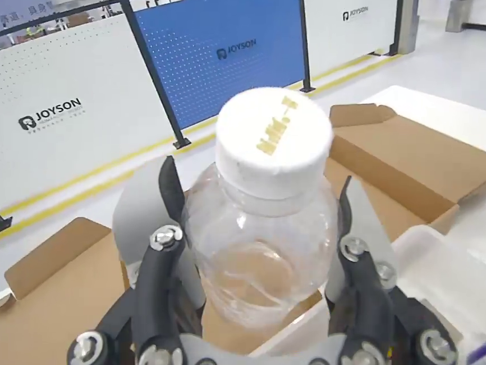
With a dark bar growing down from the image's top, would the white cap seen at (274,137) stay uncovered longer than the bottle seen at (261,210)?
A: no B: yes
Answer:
A
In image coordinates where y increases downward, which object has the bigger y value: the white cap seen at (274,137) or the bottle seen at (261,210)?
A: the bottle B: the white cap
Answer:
A
